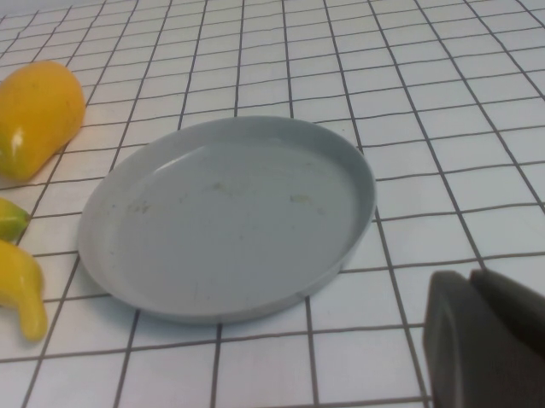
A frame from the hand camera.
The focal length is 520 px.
Input: The yellow mango at (38,118) — depth in millimetres?
Output: 431 millimetres from the camera.
Input: How far is the yellow mango at (38,118) from the grey plate at (229,212) in millimetres?
Output: That's roughly 190 millimetres.
Input: How far is point (217,349) located from point (144,368) in millimetres?
Output: Estimated: 41 millimetres.
Input: Tell me the distance between point (536,194) and point (180,288). Use millimetres.
Output: Best guess: 244 millimetres.
